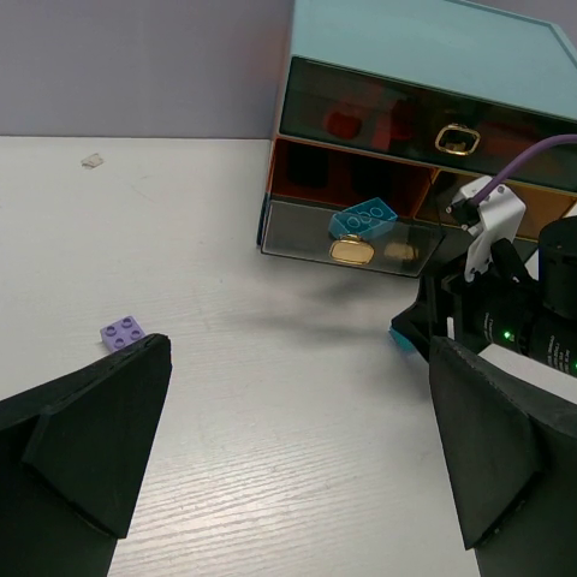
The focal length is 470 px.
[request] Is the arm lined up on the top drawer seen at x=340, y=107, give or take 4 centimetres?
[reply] no
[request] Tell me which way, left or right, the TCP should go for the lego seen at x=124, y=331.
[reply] left
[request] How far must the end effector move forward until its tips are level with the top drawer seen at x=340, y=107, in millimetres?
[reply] 313 millimetres
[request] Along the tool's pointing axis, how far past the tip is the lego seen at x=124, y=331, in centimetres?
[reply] 16.7 centimetres
